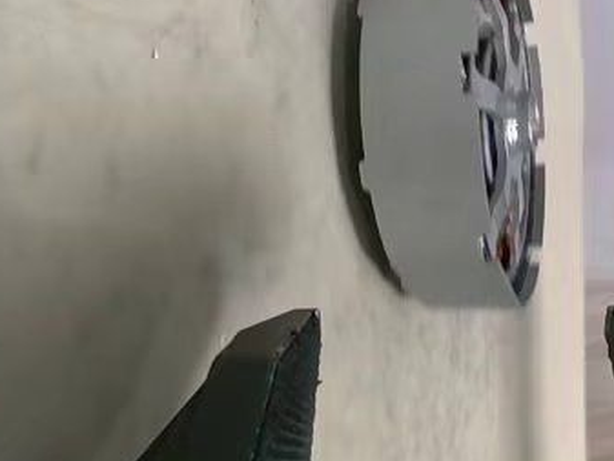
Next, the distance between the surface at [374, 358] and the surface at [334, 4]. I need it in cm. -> Close to 7.8 cm.
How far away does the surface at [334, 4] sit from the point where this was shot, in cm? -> Its depth is about 15.5 cm.
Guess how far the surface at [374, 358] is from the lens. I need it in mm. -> Depth: 163 mm.
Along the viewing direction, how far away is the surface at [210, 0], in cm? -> It's 11.5 cm away.
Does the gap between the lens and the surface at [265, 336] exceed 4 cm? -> yes
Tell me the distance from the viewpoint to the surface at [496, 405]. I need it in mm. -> 272 mm or so.
